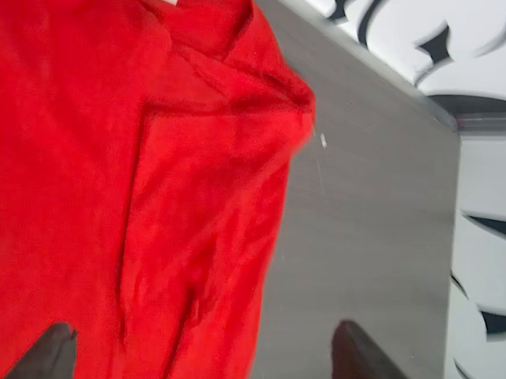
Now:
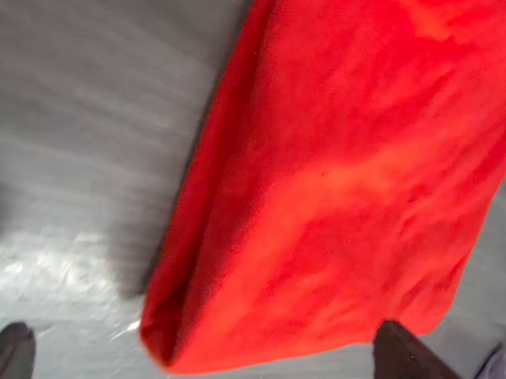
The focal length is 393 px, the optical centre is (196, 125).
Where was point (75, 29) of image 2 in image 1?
out of view
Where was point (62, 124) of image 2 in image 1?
out of view
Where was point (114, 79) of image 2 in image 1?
out of view
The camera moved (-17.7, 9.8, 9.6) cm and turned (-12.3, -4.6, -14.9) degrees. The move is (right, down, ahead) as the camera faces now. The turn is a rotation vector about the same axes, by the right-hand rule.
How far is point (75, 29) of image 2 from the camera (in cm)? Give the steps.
Same point in image 1: out of view, so can't triangulate
Estimated depth ≈ 10.6 cm
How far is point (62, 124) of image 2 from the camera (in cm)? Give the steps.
Same point in image 1: out of view, so can't triangulate
Estimated depth ≈ 11.2 cm
